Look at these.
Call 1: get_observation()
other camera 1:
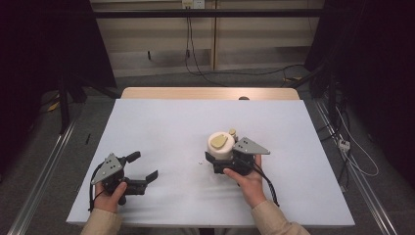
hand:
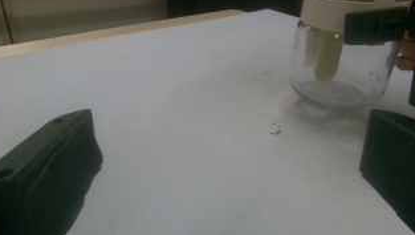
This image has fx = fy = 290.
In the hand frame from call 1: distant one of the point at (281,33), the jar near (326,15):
point at (281,33)
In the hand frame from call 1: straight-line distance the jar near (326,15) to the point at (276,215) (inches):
6
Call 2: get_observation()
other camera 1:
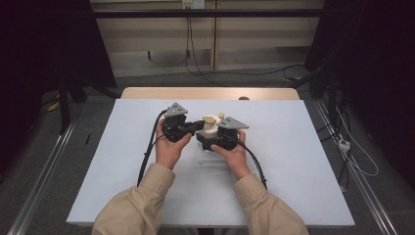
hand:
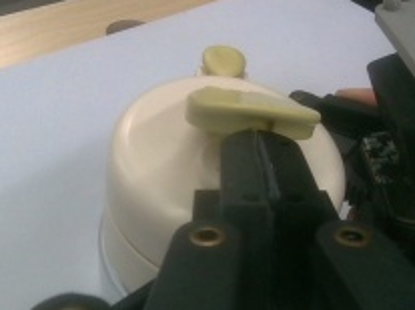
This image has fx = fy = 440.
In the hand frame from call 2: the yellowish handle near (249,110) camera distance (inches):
4
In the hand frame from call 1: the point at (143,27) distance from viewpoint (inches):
22
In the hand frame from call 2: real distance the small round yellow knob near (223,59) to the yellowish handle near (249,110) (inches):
3
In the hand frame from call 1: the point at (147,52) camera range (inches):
16
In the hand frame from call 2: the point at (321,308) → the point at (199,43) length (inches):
14
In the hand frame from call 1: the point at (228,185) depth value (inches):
8
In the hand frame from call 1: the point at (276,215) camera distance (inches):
8
